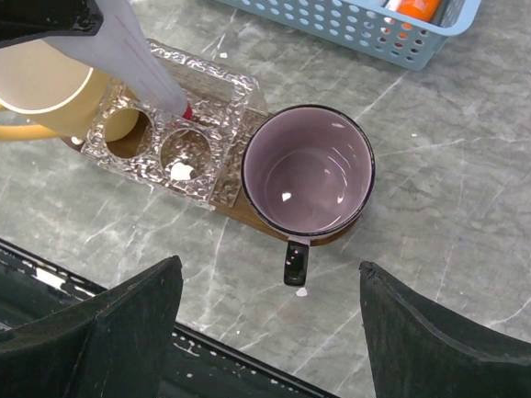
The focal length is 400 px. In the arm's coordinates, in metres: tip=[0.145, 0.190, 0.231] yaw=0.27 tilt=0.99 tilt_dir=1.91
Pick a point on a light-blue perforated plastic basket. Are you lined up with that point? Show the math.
Light-blue perforated plastic basket: pixel (355, 23)
Spot straight below the gripper: (292, 267)
Error right in the image ≈ 0.049 m
Error up in the image ≈ 0.204 m
Image right, in the arm's axes = (cos(yaw), sin(yaw)) = (cos(0.27), sin(0.27)) = (0.964, 0.267)
Image up, in the arm's axes = (-sin(yaw), cos(yaw)) = (-0.267, 0.964)
Move = error right × image right + error up × image up = 0.049 × (0.964, 0.267) + 0.204 × (-0.267, 0.964) = (-0.007, 0.210) m
Goal = tip + move = (0.145, 0.190) + (-0.007, 0.210) = (0.138, 0.400) m
Length of the move = √((-0.007)² + 0.210²) = 0.210 m
Lined up (within 0.02 m)? 0.210 ≥ 0.02, so no
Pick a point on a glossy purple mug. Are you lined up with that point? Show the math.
Glossy purple mug: pixel (309, 164)
Spot straight below the gripper: (292, 267)
Error right in the image ≈ 0.010 m
Error up in the image ≈ 0.085 m
Image right, in the arm's axes = (cos(yaw), sin(yaw)) = (cos(0.27), sin(0.27)) = (0.964, 0.267)
Image up, in the arm's axes = (-sin(yaw), cos(yaw)) = (-0.267, 0.964)
Move = error right × image right + error up × image up = 0.010 × (0.964, 0.267) + 0.085 × (-0.267, 0.964) = (-0.013, 0.085) m
Goal = tip + move = (0.145, 0.190) + (-0.013, 0.085) = (0.132, 0.275) m
Length of the move = √((-0.013)² + 0.085²) = 0.086 m
Lined up (within 0.02 m)? 0.086 ≥ 0.02, so no
